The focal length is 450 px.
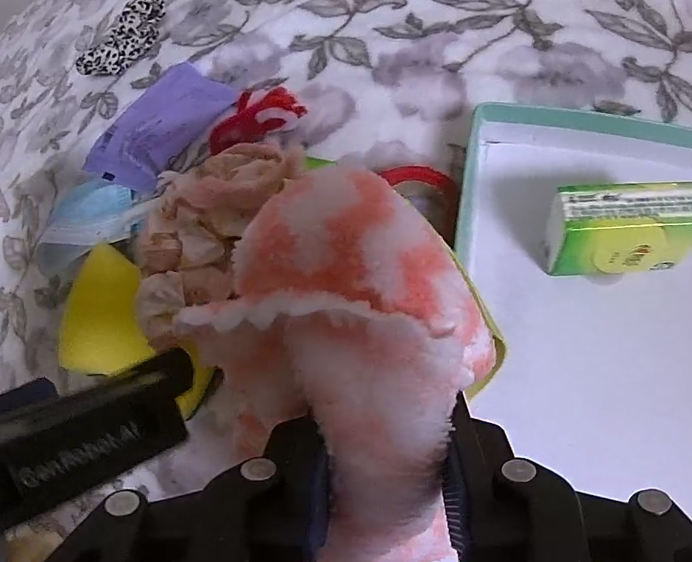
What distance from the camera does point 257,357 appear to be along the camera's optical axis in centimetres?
10.7

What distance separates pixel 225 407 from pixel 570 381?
0.164 m

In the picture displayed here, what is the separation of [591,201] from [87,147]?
33.0cm

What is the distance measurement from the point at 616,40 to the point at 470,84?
0.351 ft

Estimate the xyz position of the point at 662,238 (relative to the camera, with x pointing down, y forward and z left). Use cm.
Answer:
(-1.6, 14.5, -12.2)

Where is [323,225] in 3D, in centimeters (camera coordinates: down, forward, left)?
(-1.2, 9.8, 0.5)

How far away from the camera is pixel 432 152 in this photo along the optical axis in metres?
0.227

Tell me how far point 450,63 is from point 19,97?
474mm

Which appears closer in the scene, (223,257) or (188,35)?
(223,257)

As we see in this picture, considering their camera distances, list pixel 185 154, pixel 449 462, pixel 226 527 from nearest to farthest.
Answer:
pixel 226 527
pixel 449 462
pixel 185 154

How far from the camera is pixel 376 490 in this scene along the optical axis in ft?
0.301

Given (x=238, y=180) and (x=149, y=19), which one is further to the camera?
(x=149, y=19)

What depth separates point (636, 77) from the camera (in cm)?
20.7

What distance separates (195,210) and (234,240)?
22 millimetres

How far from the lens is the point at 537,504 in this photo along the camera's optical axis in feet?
0.214

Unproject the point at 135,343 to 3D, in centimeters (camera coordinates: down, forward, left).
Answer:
(3.1, 20.7, 10.5)

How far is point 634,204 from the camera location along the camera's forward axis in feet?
0.469

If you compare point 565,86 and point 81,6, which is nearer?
point 565,86

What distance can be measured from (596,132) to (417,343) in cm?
16.7

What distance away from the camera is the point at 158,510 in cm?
7.3

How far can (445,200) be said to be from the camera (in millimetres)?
214

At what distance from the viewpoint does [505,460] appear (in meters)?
0.081

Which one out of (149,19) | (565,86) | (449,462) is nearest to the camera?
(449,462)
